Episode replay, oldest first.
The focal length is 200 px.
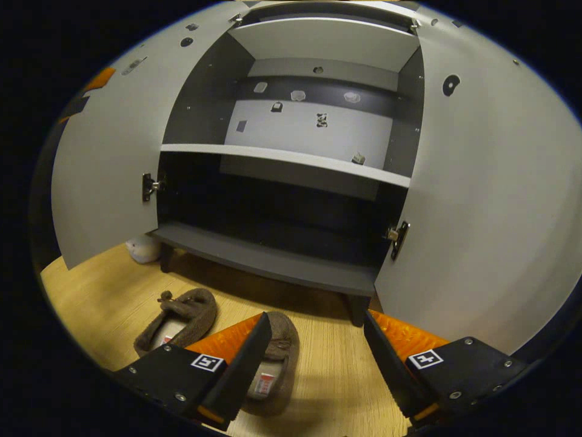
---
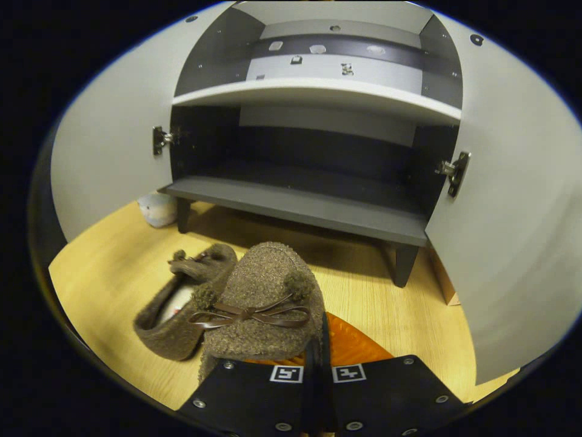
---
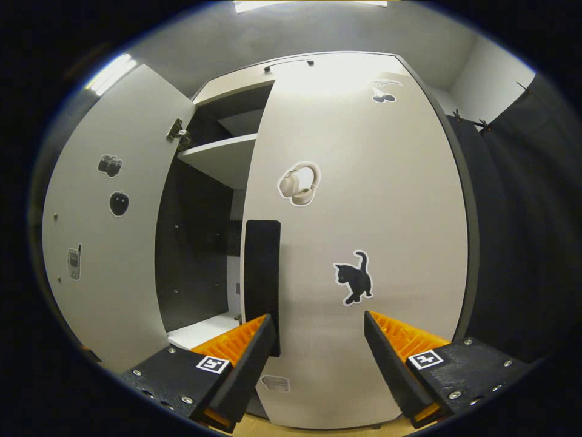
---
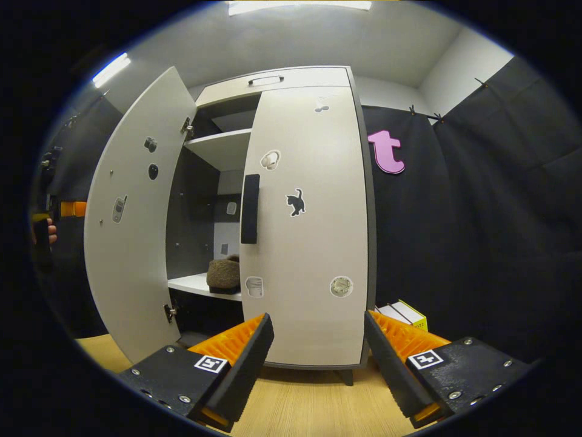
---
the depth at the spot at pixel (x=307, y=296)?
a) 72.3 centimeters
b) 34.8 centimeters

b

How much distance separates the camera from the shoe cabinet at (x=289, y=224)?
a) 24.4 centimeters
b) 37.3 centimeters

b

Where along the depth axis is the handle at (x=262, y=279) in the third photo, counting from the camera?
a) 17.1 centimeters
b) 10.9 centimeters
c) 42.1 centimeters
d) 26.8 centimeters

a

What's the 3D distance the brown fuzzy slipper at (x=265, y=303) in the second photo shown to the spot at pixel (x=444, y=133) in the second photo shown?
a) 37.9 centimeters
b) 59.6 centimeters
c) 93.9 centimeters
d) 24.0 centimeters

a

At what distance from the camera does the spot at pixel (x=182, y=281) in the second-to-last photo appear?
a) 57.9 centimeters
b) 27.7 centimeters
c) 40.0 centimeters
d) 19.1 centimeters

c

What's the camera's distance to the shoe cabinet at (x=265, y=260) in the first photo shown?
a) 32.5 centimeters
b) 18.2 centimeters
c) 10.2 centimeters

a

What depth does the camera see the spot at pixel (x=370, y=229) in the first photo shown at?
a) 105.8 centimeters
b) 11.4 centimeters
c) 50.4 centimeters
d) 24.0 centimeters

c

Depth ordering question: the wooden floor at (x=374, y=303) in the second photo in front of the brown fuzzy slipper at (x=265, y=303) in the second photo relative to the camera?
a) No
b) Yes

a

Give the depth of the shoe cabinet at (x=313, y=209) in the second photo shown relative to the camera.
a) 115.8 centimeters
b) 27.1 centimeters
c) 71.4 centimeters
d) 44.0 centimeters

b

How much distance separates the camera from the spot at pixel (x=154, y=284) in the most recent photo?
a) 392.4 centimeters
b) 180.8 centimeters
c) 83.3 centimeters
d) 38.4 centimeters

d

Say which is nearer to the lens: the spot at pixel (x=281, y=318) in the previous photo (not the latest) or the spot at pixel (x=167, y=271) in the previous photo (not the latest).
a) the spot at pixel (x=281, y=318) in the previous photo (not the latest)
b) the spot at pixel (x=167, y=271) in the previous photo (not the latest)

a

